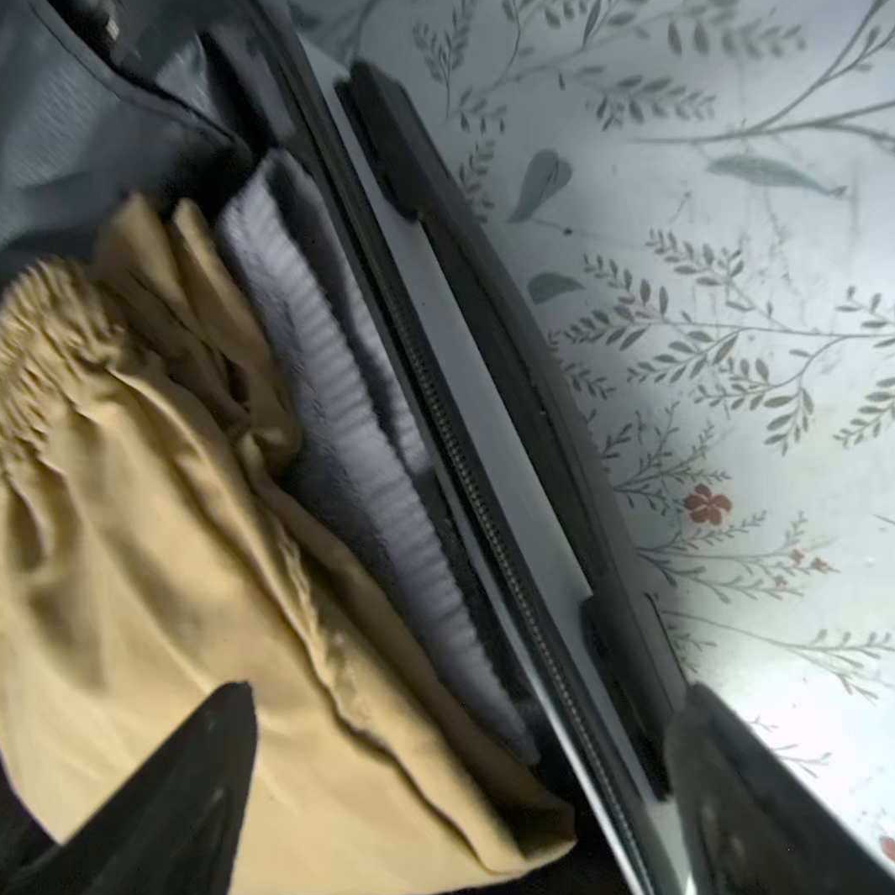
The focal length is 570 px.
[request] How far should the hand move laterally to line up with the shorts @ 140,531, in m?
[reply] 0.096 m to the left
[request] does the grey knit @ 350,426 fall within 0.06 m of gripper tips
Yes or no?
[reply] No
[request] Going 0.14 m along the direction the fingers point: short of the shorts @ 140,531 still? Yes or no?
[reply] No
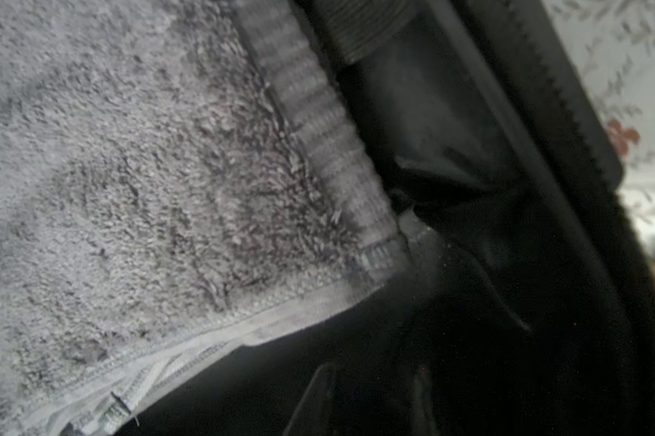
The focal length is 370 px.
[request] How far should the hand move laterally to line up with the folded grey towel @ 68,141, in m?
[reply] 0.102 m to the left
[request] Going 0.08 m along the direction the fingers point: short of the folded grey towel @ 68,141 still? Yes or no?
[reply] No
